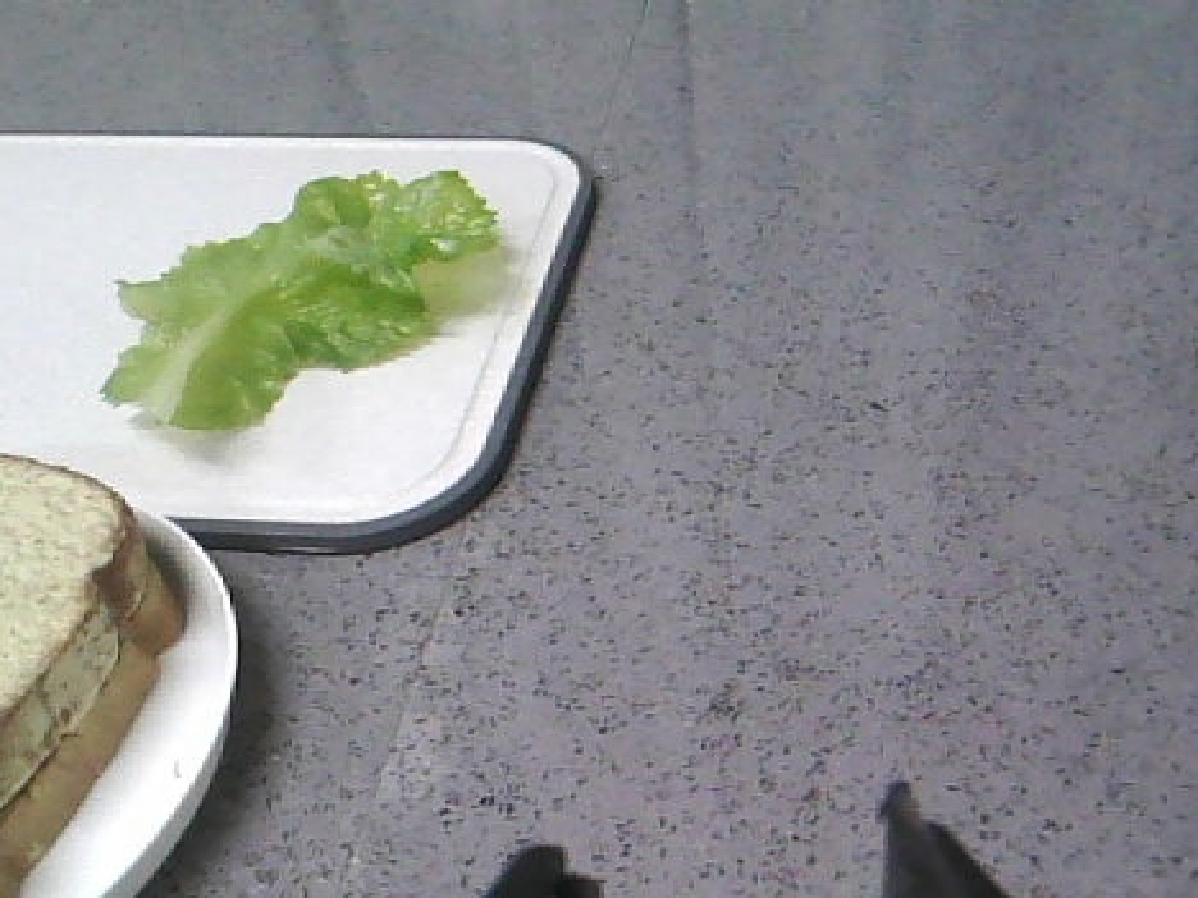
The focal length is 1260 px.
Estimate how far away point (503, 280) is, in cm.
46.2
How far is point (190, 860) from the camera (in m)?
0.30
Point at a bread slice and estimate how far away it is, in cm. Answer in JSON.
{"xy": [37, 602], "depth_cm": 31.1}
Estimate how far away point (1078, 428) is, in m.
0.40
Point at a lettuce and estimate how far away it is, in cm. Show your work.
Location: (321, 287)
Edge pixels: (102, 390), (485, 205)
Size in pixels = √((485 − 102)² + (390 − 205)²) = 425 px
Physical size ≈ 14.6 cm
Distance = focal length × physical size ÷ size in pixels = 1260 × 14.6 ÷ 425 = 43.3 cm
